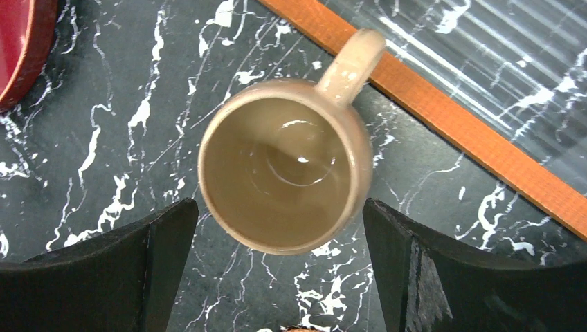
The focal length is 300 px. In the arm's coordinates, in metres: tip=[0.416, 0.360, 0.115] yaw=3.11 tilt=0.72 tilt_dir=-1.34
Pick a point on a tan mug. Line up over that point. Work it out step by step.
Tan mug: at (286, 155)
Going straight down, the gripper lands at: (304, 174)
Gap right in the picture ≈ -0.013 m
Gap up in the picture ≈ 0.014 m
Picture right, in the arm's axes = (cos(yaw), sin(yaw)) = (cos(3.11), sin(3.11)) = (-1.000, 0.032)
Picture up, in the arm's axes = (-sin(yaw), cos(yaw)) = (-0.032, -1.000)
Move = gap right × picture right + gap up × picture up = -0.013 × (-1.000, 0.032) + 0.014 × (-0.032, -1.000) = (0.013, -0.014) m
Goal = tip + move = (0.416, 0.360) + (0.013, -0.014) = (0.429, 0.346) m
Length of the move = √(0.013² + (-0.014)²) = 0.019 m
Lined up already (within 0.02 m)? 0.019 < 0.02, so yes
